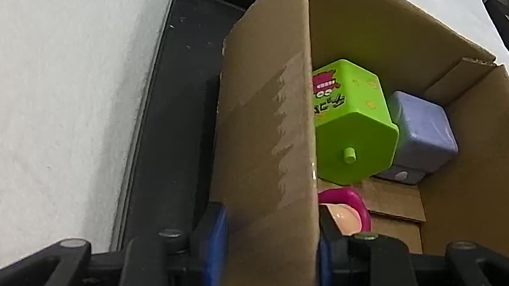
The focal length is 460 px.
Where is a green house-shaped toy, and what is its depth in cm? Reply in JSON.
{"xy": [357, 137], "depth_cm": 23.9}
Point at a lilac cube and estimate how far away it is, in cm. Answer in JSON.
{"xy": [427, 145], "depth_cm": 26.1}
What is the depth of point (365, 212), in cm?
21.9
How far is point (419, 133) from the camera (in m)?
0.259
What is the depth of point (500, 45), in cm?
58.6
